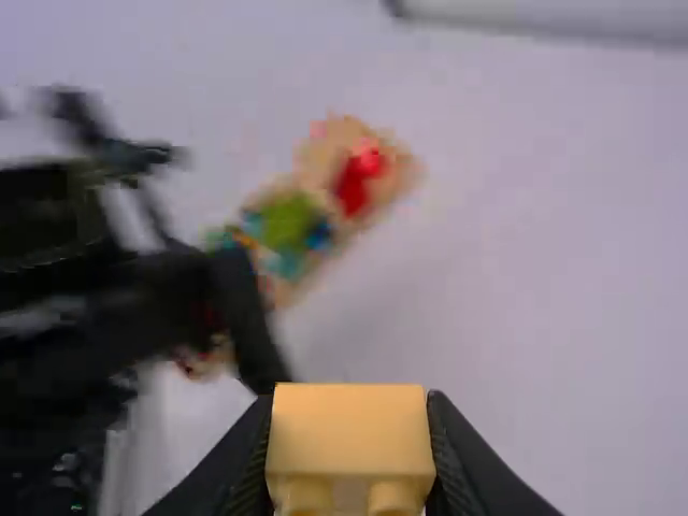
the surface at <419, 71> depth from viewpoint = 62.0cm
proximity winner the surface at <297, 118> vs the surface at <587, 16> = The surface at <587, 16>
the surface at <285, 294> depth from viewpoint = 49.7cm
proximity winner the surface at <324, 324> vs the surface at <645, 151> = The surface at <645, 151>
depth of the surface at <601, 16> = 41.9cm
